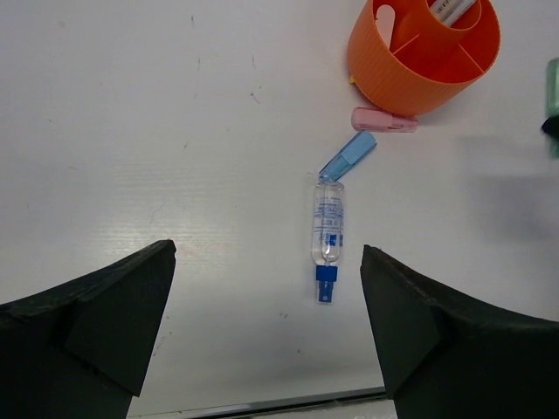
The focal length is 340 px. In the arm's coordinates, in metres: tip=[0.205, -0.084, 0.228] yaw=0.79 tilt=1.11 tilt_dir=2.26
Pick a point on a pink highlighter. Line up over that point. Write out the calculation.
Pink highlighter: pixel (376, 120)
Going straight down, the gripper lands at: (232, 272)
Offset right in the image: about 0.163 m
Offset up in the image: about 0.183 m
Image right, in the arm's axes = (cos(yaw), sin(yaw)) = (cos(0.79), sin(0.79)) = (0.704, 0.710)
Image up, in the arm's axes = (-sin(yaw), cos(yaw)) = (-0.710, 0.704)
Move = offset right * image right + offset up * image up = 0.163 * (0.704, 0.710) + 0.183 * (-0.710, 0.704) = (-0.015, 0.245) m
Target = tip + move = (0.205, -0.084) + (-0.015, 0.245) = (0.190, 0.161) m
Distance to move = sqrt((-0.015)^2 + 0.245^2) = 0.245 m
Already lined up (within 0.02 m)? 0.245 >= 0.02, so no
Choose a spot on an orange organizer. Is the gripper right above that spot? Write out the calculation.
Orange organizer: pixel (433, 60)
Going straight down, the gripper lands at: (232, 272)
Offset right in the image: about 0.205 m
Offset up in the image: about 0.228 m
Image right, in the arm's axes = (cos(yaw), sin(yaw)) = (cos(0.79), sin(0.79)) = (0.704, 0.710)
Image up, in the arm's axes = (-sin(yaw), cos(yaw)) = (-0.710, 0.704)
Move = offset right * image right + offset up * image up = 0.205 * (0.704, 0.710) + 0.228 * (-0.710, 0.704) = (-0.018, 0.306) m
Target = tip + move = (0.205, -0.084) + (-0.018, 0.306) = (0.187, 0.222) m
Distance to move = sqrt((-0.018)^2 + 0.306^2) = 0.307 m
Lined up (within 0.02 m)? 0.307 >= 0.02, so no
